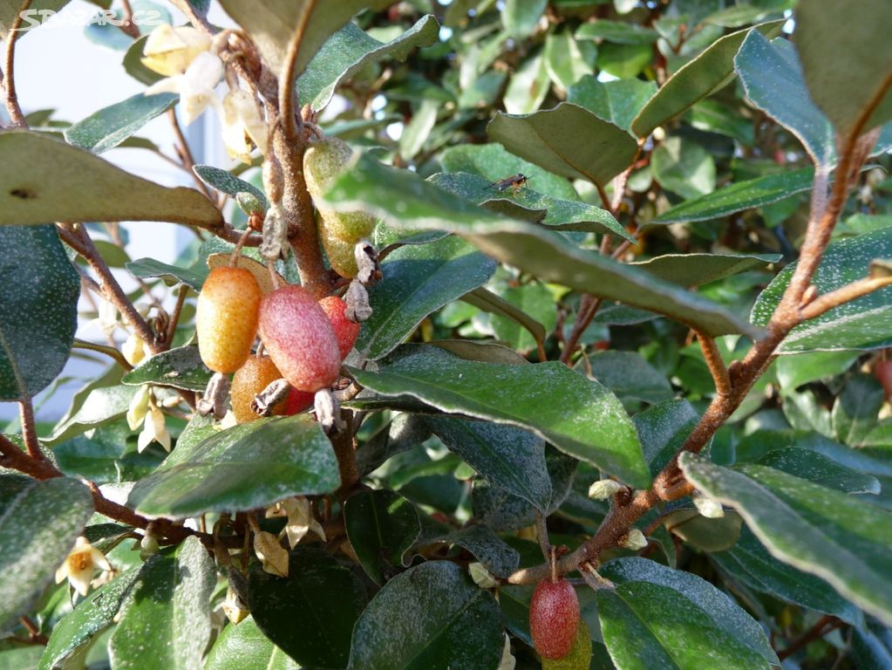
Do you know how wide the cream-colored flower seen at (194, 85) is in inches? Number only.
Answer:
0.3
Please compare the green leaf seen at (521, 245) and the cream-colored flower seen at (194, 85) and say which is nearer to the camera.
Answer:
green leaf
